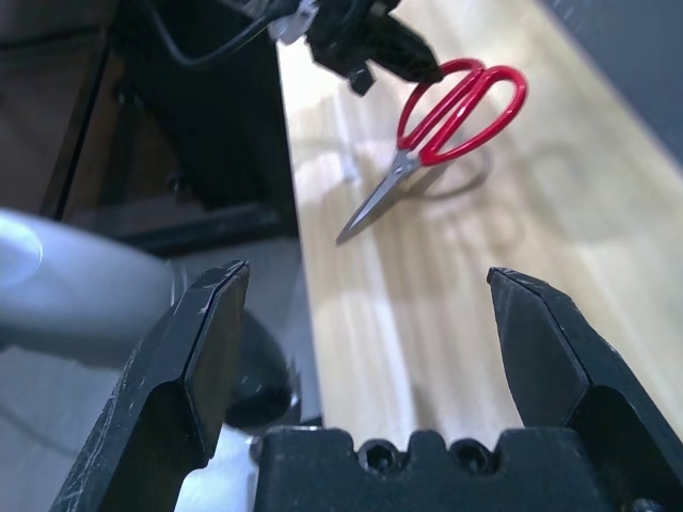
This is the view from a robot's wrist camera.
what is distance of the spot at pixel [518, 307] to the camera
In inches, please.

4.2 in

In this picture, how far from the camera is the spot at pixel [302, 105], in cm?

40.1 cm

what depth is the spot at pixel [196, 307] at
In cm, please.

9.6 cm

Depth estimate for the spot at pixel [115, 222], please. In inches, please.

46.3 in

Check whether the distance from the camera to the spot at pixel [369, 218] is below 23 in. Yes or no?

Yes

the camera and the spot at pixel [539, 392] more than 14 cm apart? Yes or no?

No

